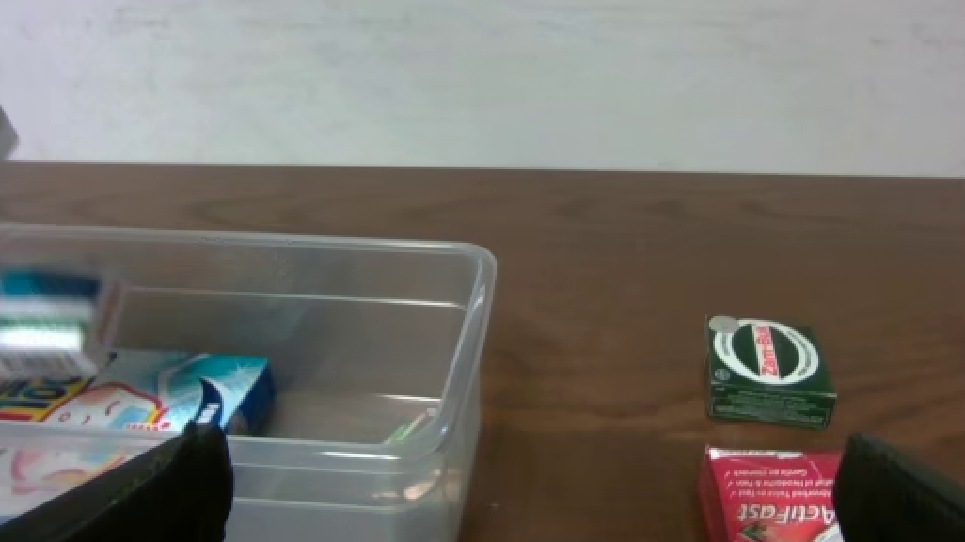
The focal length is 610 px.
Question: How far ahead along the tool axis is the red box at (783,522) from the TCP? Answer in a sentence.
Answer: Only counting the approach direction, the red box at (783,522) is forward of the fingertip plane by 99 millimetres.

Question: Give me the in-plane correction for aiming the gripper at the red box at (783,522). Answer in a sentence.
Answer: To line the gripper up with the red box at (783,522), it should move 96 millimetres right and 119 millimetres down.

